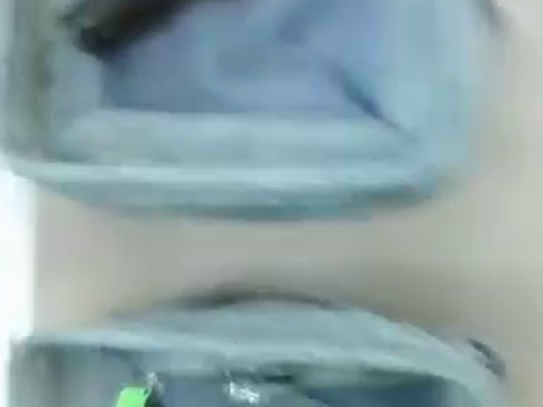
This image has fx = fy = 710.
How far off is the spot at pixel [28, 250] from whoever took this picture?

39.4 cm.

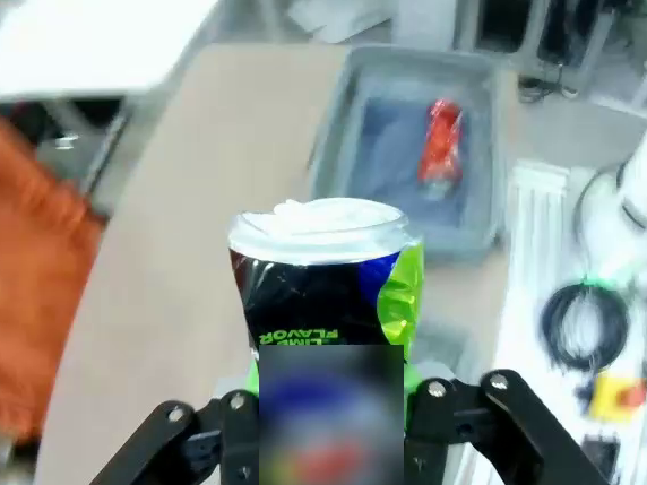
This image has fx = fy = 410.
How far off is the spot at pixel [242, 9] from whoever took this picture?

201.6 cm.

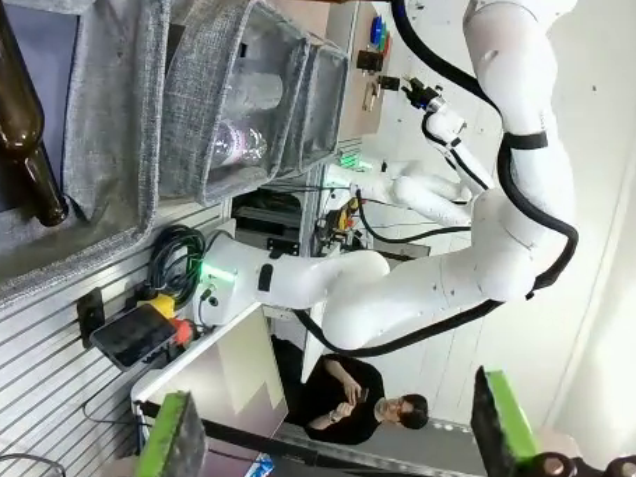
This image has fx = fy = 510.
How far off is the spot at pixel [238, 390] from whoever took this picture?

115.5 cm.

